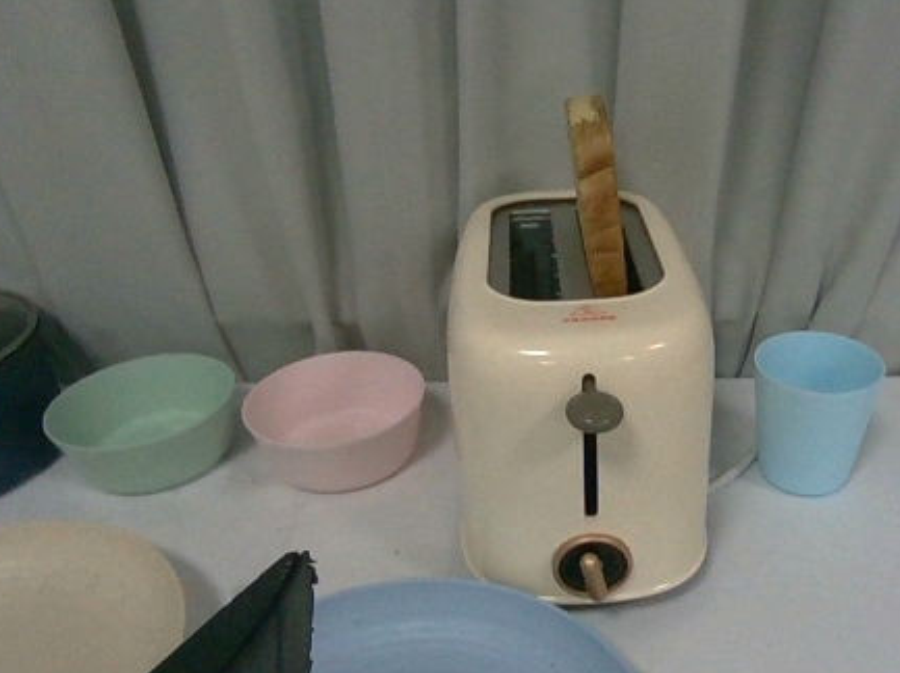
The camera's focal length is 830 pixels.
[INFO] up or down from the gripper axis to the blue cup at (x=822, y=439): down
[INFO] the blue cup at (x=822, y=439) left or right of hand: right
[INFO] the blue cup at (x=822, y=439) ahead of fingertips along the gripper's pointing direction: 32.2 cm
